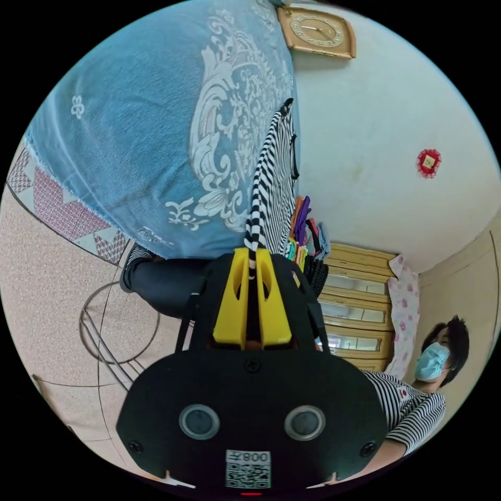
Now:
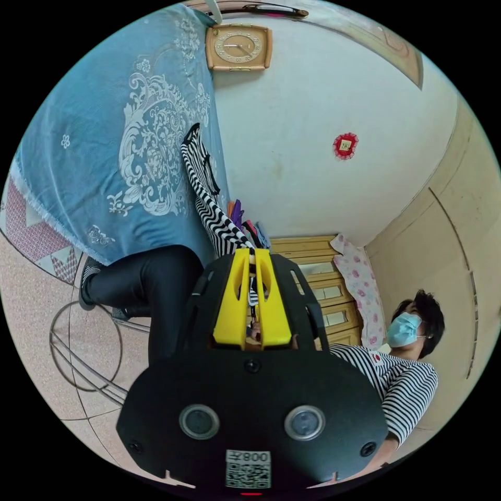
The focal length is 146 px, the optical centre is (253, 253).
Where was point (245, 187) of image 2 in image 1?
[317, 184]
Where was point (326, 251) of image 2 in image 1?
[383, 270]
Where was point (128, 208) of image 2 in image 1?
[201, 222]
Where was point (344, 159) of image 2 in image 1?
[425, 177]
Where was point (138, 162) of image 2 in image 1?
[226, 148]
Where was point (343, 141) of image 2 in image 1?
[427, 156]
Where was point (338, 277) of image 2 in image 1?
[387, 302]
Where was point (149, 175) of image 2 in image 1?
[239, 172]
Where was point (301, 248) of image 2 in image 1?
[358, 260]
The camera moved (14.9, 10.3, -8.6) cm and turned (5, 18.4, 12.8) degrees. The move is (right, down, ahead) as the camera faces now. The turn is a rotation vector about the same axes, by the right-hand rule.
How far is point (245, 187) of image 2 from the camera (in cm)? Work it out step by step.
In image 1: (317, 184)
Lens distortion: too large to triangulate
Depth by eye ≈ 180.5 cm
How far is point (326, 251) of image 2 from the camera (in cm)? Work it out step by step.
In image 1: (383, 270)
Lens distortion: too large to triangulate
Depth by eye ≈ 269.0 cm
